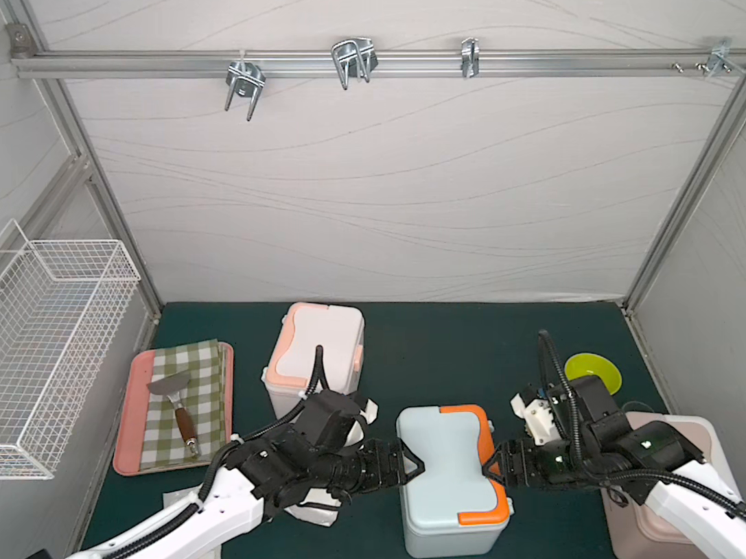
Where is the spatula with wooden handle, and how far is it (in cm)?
(179, 383), 108.1 cm
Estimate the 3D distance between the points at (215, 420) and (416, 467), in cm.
48.2
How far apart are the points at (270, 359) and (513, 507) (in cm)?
49.5
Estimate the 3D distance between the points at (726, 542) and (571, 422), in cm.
18.6
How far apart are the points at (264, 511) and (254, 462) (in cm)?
5.4
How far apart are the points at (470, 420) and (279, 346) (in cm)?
37.8
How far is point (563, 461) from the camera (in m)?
0.64
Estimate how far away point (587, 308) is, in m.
1.26
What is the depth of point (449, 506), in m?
0.76
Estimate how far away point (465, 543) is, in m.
0.82
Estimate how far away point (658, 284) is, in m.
1.19
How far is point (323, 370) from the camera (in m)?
0.72
